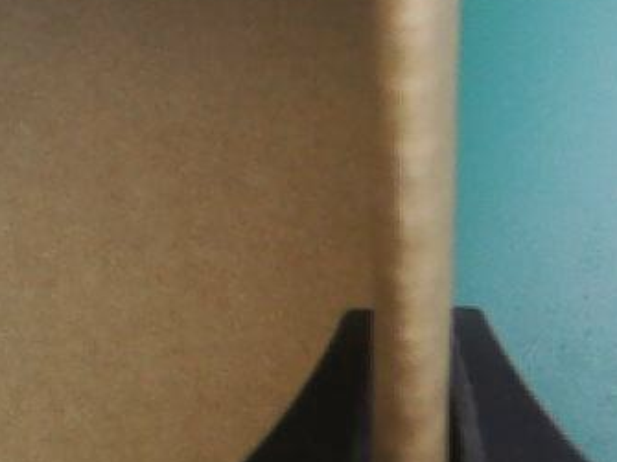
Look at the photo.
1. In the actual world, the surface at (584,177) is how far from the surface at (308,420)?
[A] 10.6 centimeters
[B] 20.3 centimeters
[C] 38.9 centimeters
C
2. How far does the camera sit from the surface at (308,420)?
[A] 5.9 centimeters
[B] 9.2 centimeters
B
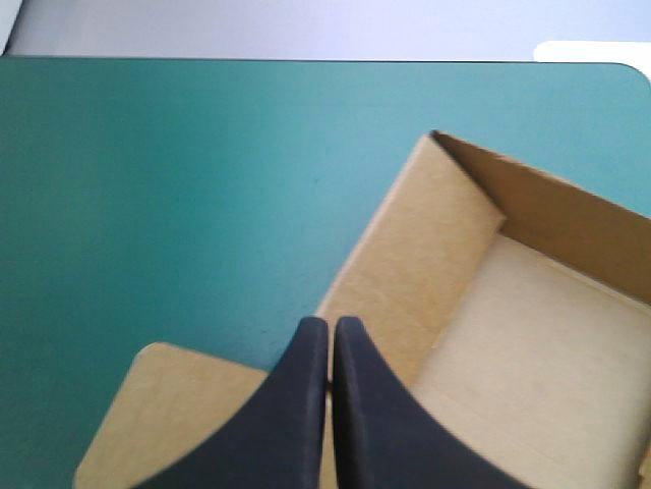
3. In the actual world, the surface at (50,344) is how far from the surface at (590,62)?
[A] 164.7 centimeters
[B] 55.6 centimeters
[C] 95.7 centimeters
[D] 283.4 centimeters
B
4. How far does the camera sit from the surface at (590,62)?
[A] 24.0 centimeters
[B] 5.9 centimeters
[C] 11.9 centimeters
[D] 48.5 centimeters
D
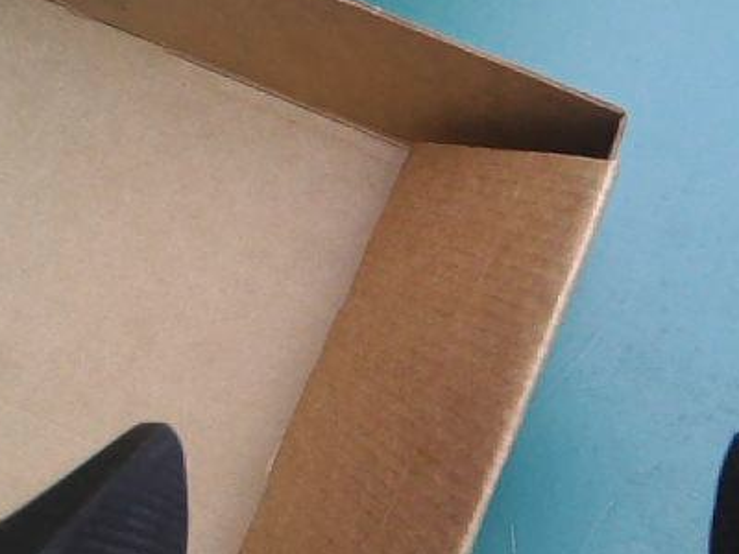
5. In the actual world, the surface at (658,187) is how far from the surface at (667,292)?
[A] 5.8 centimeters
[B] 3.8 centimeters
B
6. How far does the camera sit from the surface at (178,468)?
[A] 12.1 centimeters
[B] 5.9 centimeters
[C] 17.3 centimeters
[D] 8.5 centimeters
A
